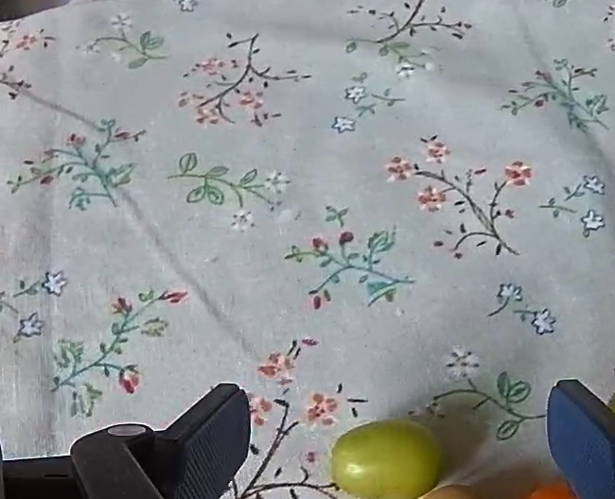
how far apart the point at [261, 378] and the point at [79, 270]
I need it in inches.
3.0 inches

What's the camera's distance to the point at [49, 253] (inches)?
9.6 inches

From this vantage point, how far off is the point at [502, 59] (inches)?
11.9 inches

